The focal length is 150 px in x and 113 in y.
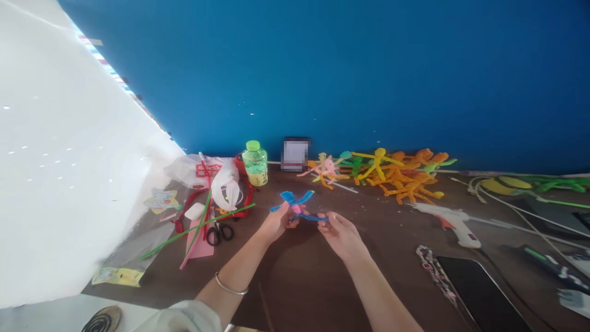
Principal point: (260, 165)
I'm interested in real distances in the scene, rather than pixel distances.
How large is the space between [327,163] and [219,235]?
397 mm

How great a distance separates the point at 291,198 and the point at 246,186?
190 mm

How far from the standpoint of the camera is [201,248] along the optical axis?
0.345 m

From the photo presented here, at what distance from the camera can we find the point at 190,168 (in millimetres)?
463

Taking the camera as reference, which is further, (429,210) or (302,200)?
(429,210)

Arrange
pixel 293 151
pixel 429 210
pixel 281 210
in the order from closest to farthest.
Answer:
pixel 281 210
pixel 429 210
pixel 293 151

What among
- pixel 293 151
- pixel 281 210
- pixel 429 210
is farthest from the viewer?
pixel 293 151

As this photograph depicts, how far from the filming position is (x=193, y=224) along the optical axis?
0.393 m

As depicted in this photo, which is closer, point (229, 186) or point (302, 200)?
point (302, 200)

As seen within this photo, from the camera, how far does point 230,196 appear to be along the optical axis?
421 millimetres

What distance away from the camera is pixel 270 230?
30.7cm

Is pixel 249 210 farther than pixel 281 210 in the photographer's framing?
Yes

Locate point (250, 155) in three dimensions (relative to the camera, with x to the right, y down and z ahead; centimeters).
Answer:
(-2.3, -3.2, 35.1)

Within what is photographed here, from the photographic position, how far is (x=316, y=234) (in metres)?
0.340

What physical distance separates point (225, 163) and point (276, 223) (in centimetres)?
24.6

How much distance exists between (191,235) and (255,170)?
0.264m

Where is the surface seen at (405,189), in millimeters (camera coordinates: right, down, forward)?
(417, 90, 421)

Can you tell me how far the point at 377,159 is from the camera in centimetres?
42.6

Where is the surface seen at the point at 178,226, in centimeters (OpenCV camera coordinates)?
(-21.5, 21.4, 39.0)

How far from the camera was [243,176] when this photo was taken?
19.19 inches

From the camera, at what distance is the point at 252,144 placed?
327 mm

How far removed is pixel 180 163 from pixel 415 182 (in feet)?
2.296

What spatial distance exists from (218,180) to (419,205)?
0.537 metres
